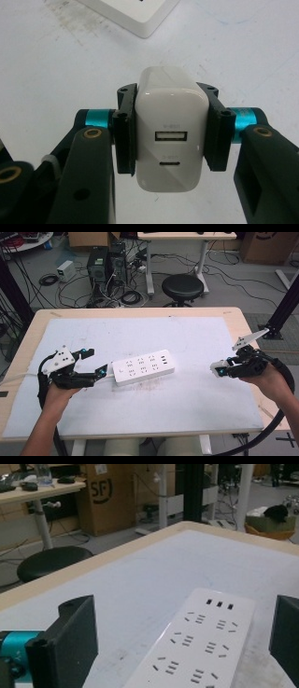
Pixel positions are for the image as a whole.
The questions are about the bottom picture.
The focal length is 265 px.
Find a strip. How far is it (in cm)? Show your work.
Location: (189, 665)
Edge pixels: (147, 653), (234, 684)
Size in the image = √((234 - 147)² + (684 - 653)²) = 92 px
Physical size ≈ 8.8 cm
Depth = focal length · physical size / size in the image = 265 · 8.8 / 92 = 25.3 cm
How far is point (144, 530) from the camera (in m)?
2.810
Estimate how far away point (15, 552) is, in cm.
231.4
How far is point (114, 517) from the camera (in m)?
2.747
